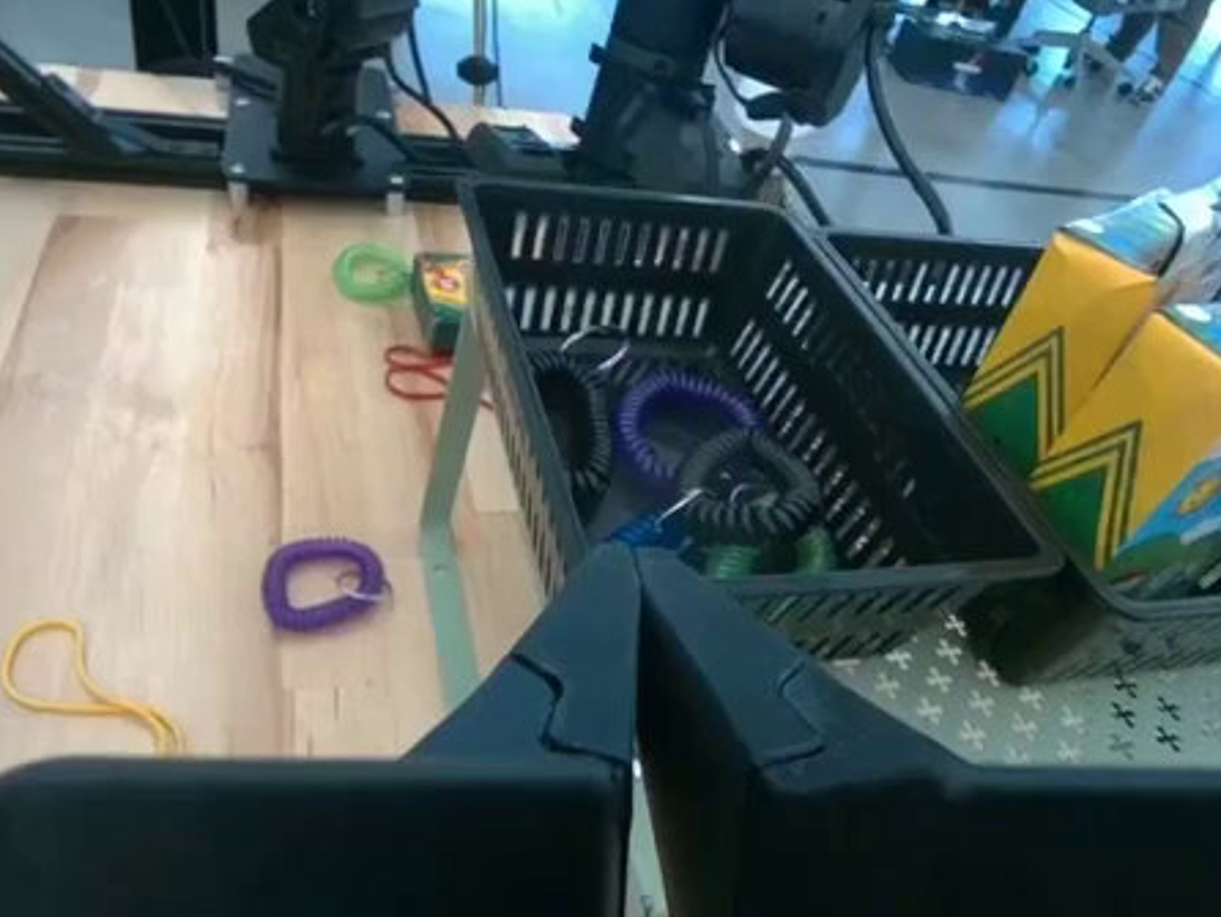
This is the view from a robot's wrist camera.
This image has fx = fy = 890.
**Question:** narrower than 5 in, the purple coil located at x=321, y=548? Answer yes or no.
**Answer:** yes

**Question:** What depth would a depth sensor at the camera report for the green coil located at x=368, y=264, in inches?
**Answer:** 23.1

**Question:** Estimate the real-world distance between the green coil located at x=368, y=264 and the purple coil located at x=321, y=548. Use inches.
**Answer:** 9.7

